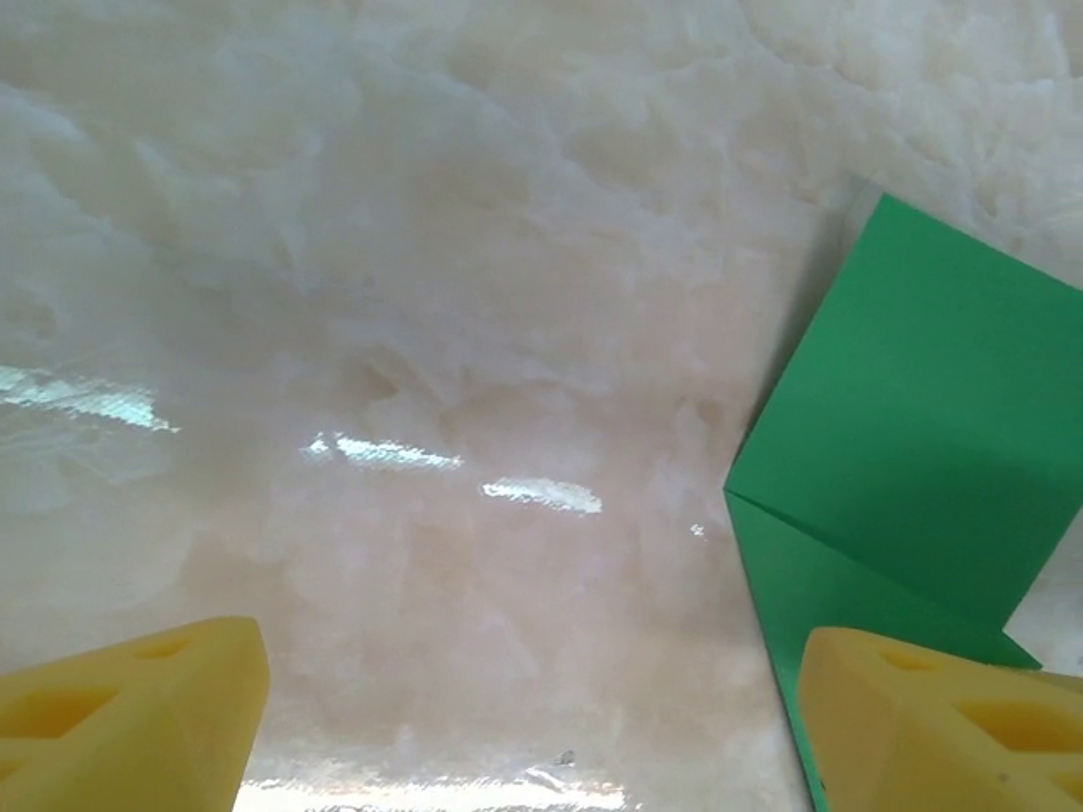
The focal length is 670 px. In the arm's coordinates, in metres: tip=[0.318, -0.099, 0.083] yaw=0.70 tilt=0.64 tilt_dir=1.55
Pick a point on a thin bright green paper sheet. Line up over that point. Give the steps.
Thin bright green paper sheet: pixel (904, 486)
Spot straight below the gripper: (404, 557)
Error right in the image ≈ 0.131 m
Error up in the image ≈ 0.015 m
Image right, in the arm's axes = (cos(yaw), sin(yaw)) = (cos(0.70), sin(0.70)) = (0.765, 0.644)
Image up, in the arm's axes = (-sin(yaw), cos(yaw)) = (-0.644, 0.765)
Move = error right * image right + error up * image up = 0.131 * (0.765, 0.644) + 0.015 * (-0.644, 0.765) = (0.091, 0.096) m
Target = tip + move = (0.318, -0.099) + (0.091, 0.096) = (0.409, -0.003) m
Distance to move = sqrt(0.091^2 + 0.096^2) = 0.132 m
Already lined up (within 0.02 m)? 0.132 >= 0.02, so no
